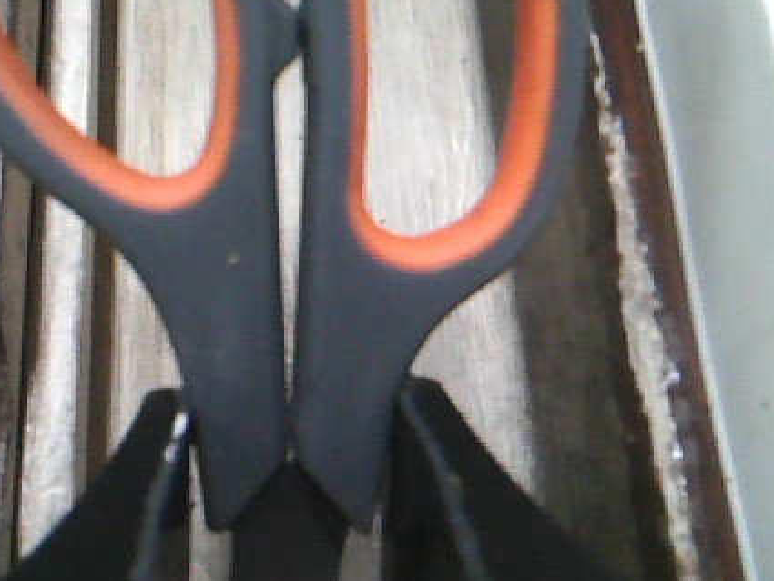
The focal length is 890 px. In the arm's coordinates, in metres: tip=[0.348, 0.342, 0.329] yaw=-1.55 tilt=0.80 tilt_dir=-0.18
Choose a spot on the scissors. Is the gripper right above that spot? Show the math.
Scissors: at (299, 463)
Spot straight below the gripper: (281, 451)
Gap right in the picture ≈ -0.002 m
Gap up in the picture ≈ -0.004 m
Picture right, in the arm's axes = (cos(yaw), sin(yaw)) = (cos(-1.55), sin(-1.55)) = (0.021, -1.000)
Picture up, in the arm's axes = (-sin(yaw), cos(yaw)) = (1.000, 0.021)
Move = gap right × picture right + gap up × picture up = -0.002 × (0.021, -1.000) + (-0.004) × (1.000, 0.021) = (-0.004, 0.002) m
Target = tip + move = (0.348, 0.342) + (-0.004, 0.002) = (0.344, 0.344) m
Length of the move = √((-0.004)² + 0.002²) = 0.004 m
Lined up (within 0.02 m)? 0.004 < 0.02, so yes
